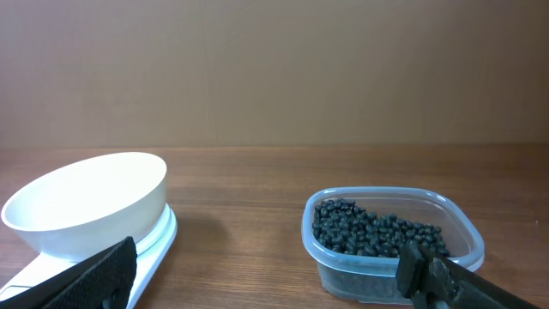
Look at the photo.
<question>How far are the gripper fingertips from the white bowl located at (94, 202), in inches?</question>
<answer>15.1 in</answer>
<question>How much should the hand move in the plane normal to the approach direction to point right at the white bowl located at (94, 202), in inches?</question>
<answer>Left 9.8 in / down 5.9 in</answer>
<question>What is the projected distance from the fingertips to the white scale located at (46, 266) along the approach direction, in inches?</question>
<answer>6.4 in</answer>
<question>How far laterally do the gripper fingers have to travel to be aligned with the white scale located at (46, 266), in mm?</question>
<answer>Left 261 mm</answer>
